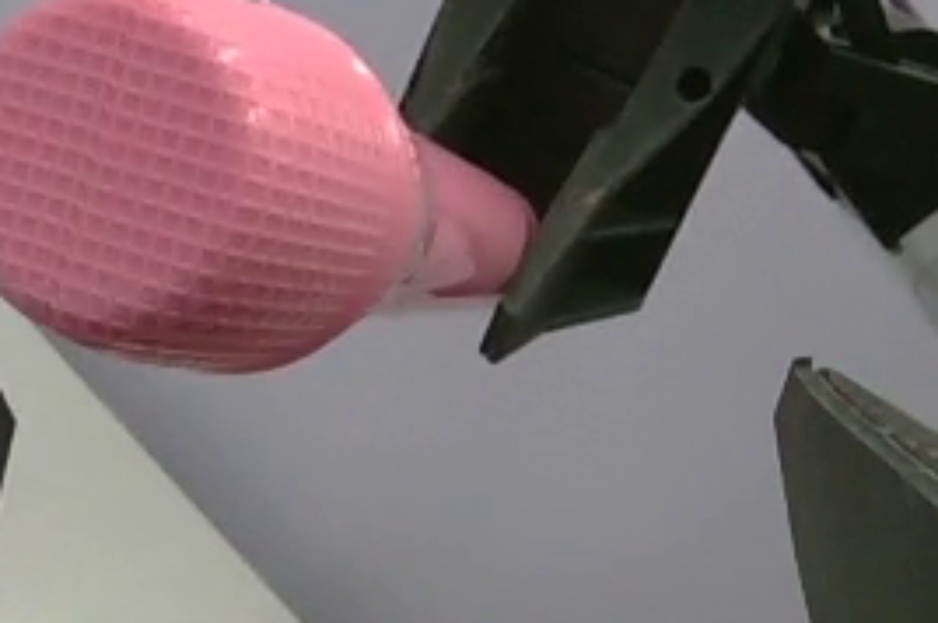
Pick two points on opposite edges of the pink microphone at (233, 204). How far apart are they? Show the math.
True size ≈ 3.9 cm
Edge pixels: (187, 366), (288, 13)
Size in pixels = √((288 - 187)² + (366 - 13)²) = 367 px
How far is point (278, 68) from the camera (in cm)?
13.6
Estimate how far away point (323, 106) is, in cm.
14.1
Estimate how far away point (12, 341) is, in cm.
90.8
